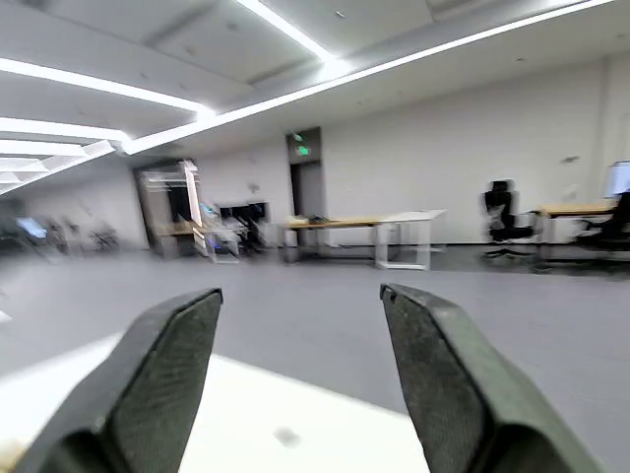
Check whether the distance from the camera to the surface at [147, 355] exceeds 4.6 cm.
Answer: yes
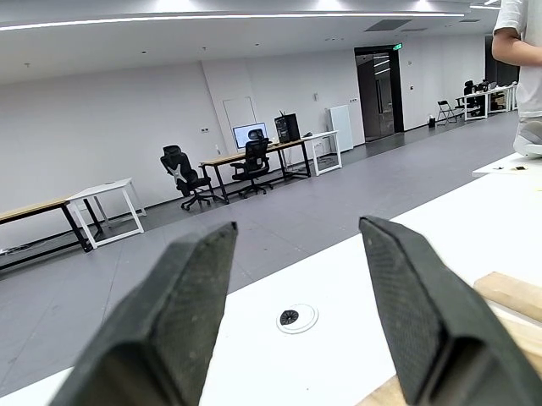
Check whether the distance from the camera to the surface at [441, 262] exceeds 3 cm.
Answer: yes
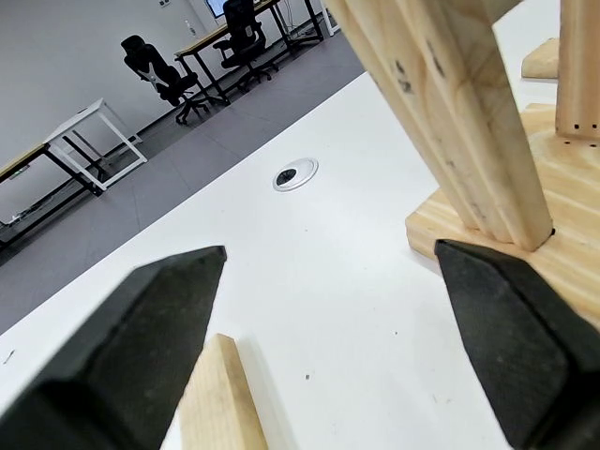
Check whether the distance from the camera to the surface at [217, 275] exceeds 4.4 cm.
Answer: yes
